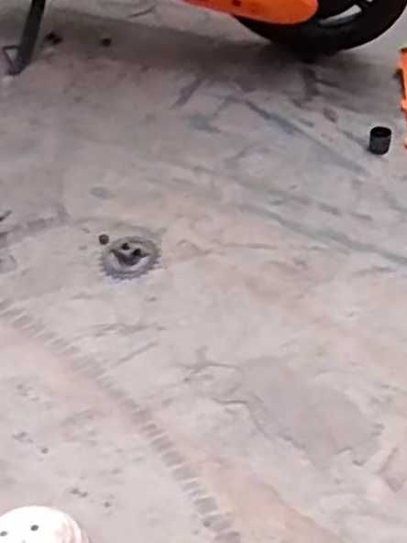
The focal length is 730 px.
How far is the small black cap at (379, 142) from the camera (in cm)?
120.5
